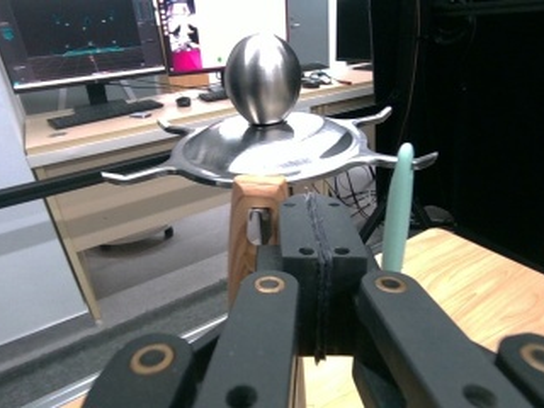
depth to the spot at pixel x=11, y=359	51.5in
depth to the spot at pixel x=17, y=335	51.6in
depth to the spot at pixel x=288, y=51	5.7in
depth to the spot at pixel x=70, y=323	54.7in
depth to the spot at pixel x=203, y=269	67.6in
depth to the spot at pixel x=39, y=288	51.0in
